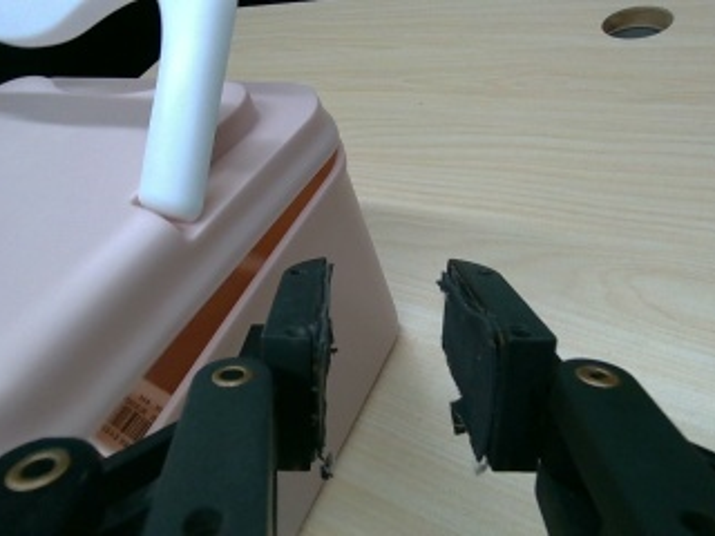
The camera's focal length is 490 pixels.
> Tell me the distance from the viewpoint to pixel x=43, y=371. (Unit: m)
0.115 m
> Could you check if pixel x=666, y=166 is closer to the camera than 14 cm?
no
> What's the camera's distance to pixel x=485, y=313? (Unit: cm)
8.2 cm
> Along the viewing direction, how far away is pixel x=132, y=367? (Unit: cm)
13.0 cm
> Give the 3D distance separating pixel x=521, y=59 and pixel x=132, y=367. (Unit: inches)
15.5 in
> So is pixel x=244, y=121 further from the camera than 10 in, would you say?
no
